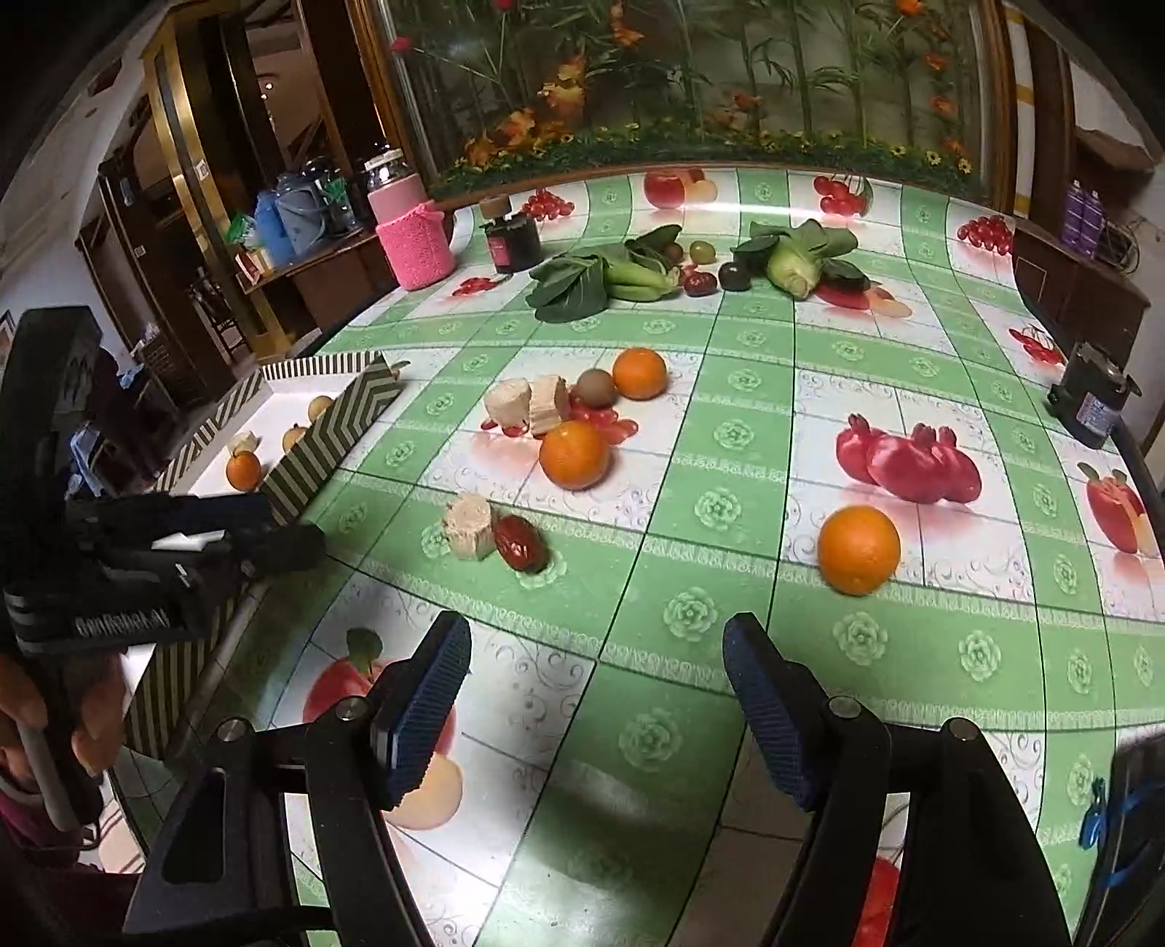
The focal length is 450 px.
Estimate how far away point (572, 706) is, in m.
0.147
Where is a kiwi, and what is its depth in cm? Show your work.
Location: (595, 387)
Edge pixels: (581, 374), (611, 405)
Size in pixels = √((611 − 581)² + (405 − 374)²) = 43 px
Real size ≈ 2.4 cm
Distance from the camera = focal length × real size ÷ size in pixels = 450 × 2.4 ÷ 43 = 25.1 cm
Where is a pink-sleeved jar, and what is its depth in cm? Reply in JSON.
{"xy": [416, 234], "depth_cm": 42.9}
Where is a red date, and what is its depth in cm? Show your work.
Location: (521, 543)
Edge pixels: (500, 554), (540, 531)
Size in pixels = √((540 − 500)² + (554 − 531)²) = 46 px
Real size ≈ 1.9 cm
Distance from the camera = focal length × real size ÷ size in pixels = 450 × 1.9 ÷ 46 = 18.6 cm
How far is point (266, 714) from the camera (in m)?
0.155
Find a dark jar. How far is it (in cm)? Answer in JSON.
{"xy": [514, 241], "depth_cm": 41.6}
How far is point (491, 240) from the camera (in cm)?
42.1
